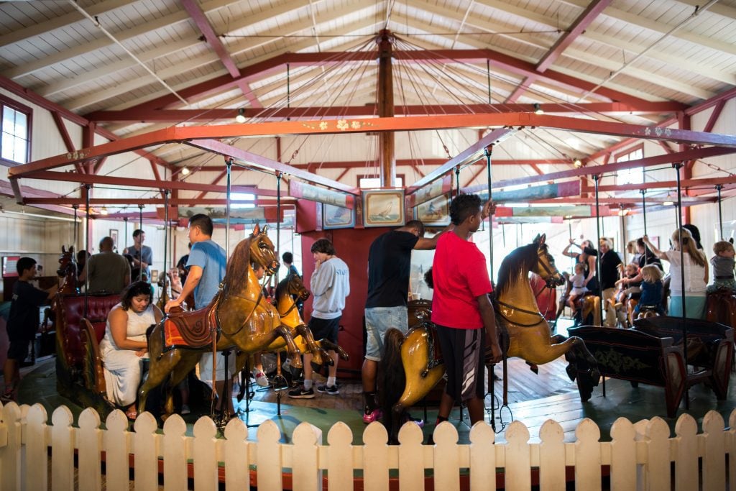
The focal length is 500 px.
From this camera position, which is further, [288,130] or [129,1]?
[129,1]

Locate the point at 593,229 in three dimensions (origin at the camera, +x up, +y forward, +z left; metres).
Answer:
(0.52, 16.50, -7.38)

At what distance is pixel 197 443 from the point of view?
96.7 inches

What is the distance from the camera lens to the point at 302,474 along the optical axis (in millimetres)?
2365

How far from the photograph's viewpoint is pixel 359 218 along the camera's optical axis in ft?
21.7

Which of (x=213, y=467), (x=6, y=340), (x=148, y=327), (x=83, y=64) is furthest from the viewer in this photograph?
(x=83, y=64)

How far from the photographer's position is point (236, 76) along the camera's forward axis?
11578 mm

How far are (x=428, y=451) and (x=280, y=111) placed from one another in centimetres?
1123

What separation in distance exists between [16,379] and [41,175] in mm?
2287

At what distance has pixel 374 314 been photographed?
4160 millimetres

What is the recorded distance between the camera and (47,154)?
32.9ft

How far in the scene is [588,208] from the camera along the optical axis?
9320 mm

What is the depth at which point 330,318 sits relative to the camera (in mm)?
5512

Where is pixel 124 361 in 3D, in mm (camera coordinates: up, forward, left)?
(-948, 4102, 1981)

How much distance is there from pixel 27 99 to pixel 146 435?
931 centimetres

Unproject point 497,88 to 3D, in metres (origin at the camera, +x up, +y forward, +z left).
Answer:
(4.36, 14.03, -3.59)

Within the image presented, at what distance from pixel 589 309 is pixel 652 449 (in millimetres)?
6879

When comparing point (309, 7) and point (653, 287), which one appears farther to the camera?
point (309, 7)

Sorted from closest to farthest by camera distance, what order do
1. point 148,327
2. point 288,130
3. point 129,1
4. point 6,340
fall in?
point 288,130 → point 148,327 → point 6,340 → point 129,1

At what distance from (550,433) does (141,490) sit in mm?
2010

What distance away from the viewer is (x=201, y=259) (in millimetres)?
4105

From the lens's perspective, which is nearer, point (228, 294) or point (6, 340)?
point (228, 294)

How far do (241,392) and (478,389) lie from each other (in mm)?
2422
